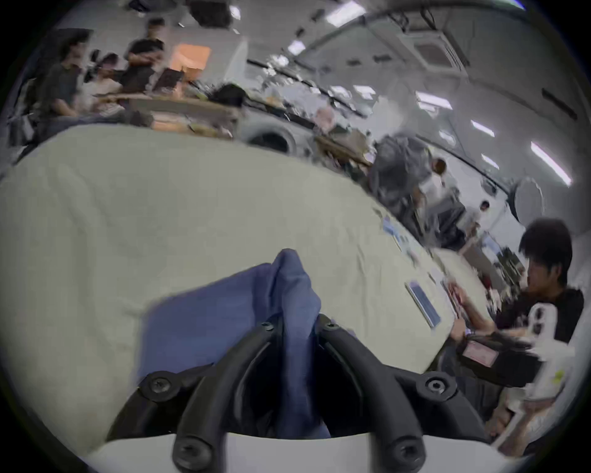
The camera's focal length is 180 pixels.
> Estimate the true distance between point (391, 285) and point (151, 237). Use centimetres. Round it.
47 centimetres.
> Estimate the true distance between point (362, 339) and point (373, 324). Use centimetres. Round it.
5 centimetres.
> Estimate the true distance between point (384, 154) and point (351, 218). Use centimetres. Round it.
94 centimetres.
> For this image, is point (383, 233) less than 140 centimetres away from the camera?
Yes.
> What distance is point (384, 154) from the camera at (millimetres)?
1132 millimetres.
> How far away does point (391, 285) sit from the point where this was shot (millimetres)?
365 millimetres.
